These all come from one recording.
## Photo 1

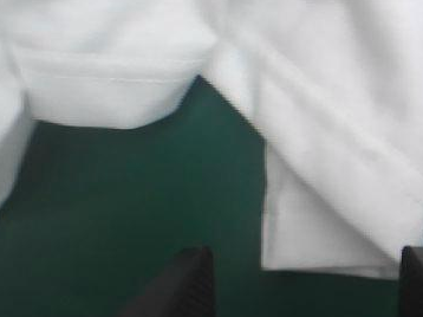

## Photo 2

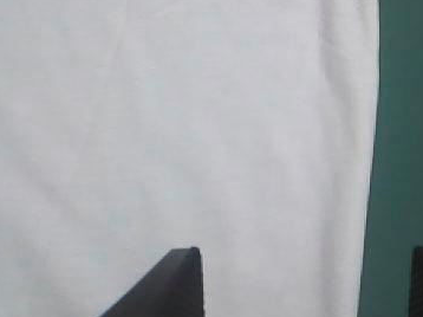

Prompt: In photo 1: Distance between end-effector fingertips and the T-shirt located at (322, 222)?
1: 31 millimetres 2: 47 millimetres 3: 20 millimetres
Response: 2

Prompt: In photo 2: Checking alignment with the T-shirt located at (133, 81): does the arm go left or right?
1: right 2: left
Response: 2

